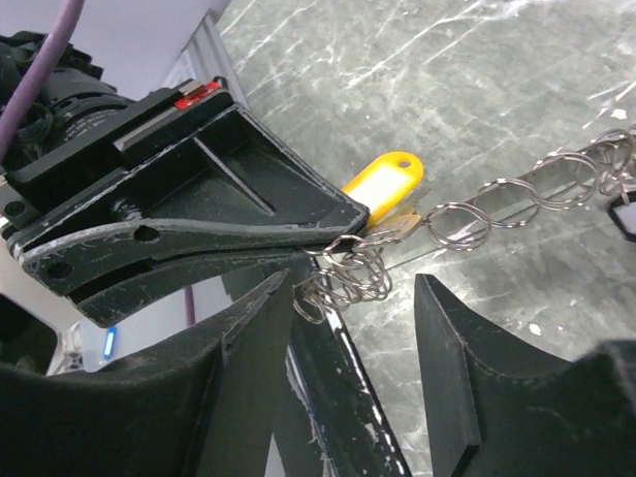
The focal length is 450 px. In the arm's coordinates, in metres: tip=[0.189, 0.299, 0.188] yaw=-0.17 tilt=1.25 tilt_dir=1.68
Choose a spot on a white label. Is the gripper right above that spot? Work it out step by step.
White label: pixel (635, 214)
Spot straight below the gripper: (540, 317)
Offset right in the image ≈ 0.061 m
Offset up in the image ≈ 0.053 m
Image right, in the arm's axes = (cos(yaw), sin(yaw)) = (cos(-0.17), sin(-0.17)) = (0.986, -0.169)
Image up, in the arm's axes = (-sin(yaw), cos(yaw)) = (0.169, 0.986)
Move = offset right * image right + offset up * image up = 0.061 * (0.986, -0.169) + 0.053 * (0.169, 0.986) = (0.069, 0.042) m
New position = tip + move = (0.189, 0.299) + (0.069, 0.042) = (0.258, 0.341) m
Distance to move = sqrt(0.069^2 + 0.042^2) = 0.081 m
Lined up (within 0.02 m)? 0.081 >= 0.02, so no
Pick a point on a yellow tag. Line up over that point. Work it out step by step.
Yellow tag: pixel (386, 182)
Spot straight below the gripper: (540, 317)
Offset right in the image ≈ -0.004 m
Offset up in the image ≈ 0.044 m
Image right, in the arm's axes = (cos(yaw), sin(yaw)) = (cos(-0.17), sin(-0.17)) = (0.986, -0.169)
Image up, in the arm's axes = (-sin(yaw), cos(yaw)) = (0.169, 0.986)
Move = offset right * image right + offset up * image up = -0.004 * (0.986, -0.169) + 0.044 * (0.169, 0.986) = (0.003, 0.044) m
New position = tip + move = (0.189, 0.299) + (0.003, 0.044) = (0.192, 0.343) m
Distance to move = sqrt(0.003^2 + 0.044^2) = 0.044 m
Lined up already (within 0.02 m)? 0.044 >= 0.02, so no
